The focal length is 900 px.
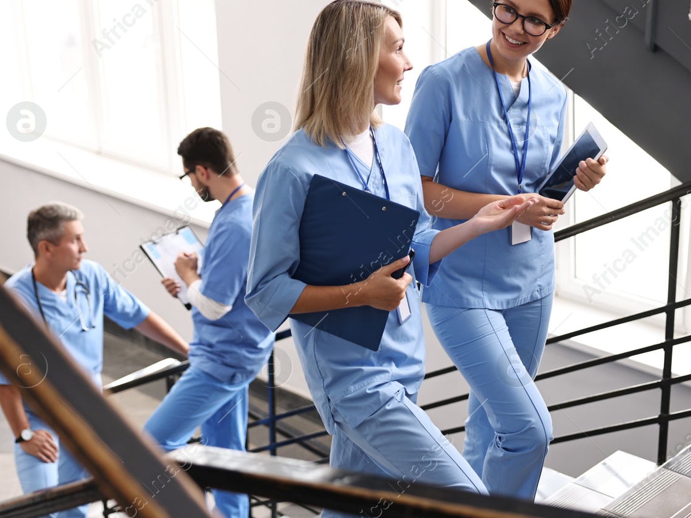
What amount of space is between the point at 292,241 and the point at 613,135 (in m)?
2.94

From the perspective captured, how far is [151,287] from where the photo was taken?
6631 millimetres

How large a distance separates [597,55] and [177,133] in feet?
14.3

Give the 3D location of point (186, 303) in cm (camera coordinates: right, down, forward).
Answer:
(-62, 17, 353)

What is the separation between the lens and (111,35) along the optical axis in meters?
6.57

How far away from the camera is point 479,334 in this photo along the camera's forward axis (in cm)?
213

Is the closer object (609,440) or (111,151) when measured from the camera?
(609,440)

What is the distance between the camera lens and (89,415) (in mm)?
622

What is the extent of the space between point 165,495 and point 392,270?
1297 mm

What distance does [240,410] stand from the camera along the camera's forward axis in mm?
3731

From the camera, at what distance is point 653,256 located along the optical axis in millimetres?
4380

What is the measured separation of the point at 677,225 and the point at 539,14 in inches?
41.7

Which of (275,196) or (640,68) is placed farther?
(640,68)

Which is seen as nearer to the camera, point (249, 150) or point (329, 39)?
point (329, 39)

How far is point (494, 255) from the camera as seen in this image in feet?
7.22

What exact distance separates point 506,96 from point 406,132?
268 mm

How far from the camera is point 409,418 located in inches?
73.4

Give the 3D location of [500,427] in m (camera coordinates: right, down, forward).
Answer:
(0.36, 0.40, 2.11)

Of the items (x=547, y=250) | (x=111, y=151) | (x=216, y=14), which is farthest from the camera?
(x=111, y=151)

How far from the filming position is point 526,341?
230cm

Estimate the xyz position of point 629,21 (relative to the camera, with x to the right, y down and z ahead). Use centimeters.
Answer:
(79, -66, 247)

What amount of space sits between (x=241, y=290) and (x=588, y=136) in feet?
5.52

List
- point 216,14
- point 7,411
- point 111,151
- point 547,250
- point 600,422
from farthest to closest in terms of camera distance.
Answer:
point 111,151 → point 216,14 → point 600,422 → point 7,411 → point 547,250
